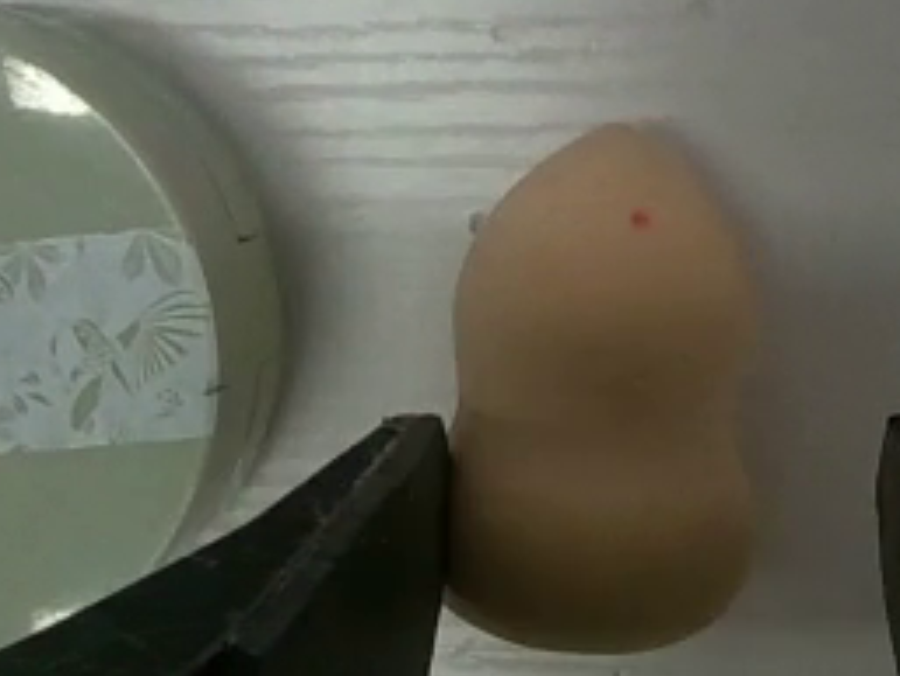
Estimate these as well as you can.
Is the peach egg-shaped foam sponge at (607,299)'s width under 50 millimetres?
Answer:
yes
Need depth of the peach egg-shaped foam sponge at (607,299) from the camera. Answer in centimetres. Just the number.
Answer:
14.6
